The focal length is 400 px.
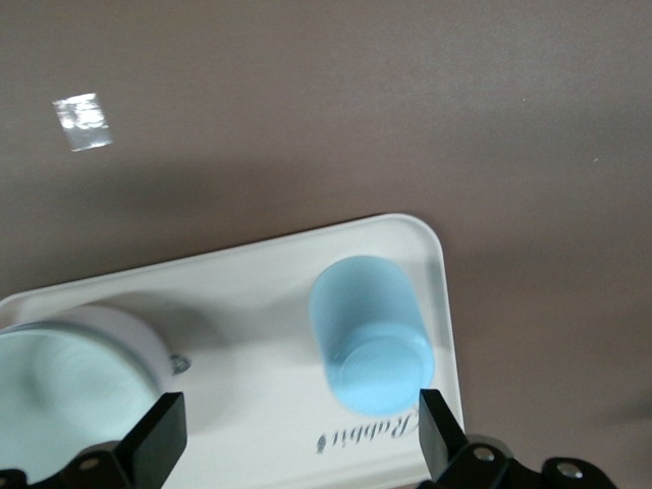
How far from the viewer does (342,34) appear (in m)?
0.233

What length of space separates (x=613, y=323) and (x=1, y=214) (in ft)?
1.436

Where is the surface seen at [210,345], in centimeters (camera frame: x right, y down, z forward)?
(-8.5, 6.9, 28.2)

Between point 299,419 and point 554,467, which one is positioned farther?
point 299,419

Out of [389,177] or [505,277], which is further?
[505,277]

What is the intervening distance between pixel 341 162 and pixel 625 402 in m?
0.307

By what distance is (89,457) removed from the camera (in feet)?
0.341

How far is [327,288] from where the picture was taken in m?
0.253

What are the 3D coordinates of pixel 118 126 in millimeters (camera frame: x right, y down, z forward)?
(-128, -74, 239)

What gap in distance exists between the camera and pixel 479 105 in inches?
9.83

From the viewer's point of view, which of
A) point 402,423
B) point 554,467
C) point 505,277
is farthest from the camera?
point 402,423

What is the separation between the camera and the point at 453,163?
259mm

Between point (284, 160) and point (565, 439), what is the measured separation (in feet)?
1.065

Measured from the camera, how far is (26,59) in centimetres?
22.6

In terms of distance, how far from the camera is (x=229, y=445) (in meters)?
0.307

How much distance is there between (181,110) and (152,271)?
106mm

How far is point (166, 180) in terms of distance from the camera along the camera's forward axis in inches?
9.82

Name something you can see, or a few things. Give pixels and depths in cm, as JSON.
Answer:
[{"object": "cup", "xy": [372, 336], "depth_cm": 19.6}]
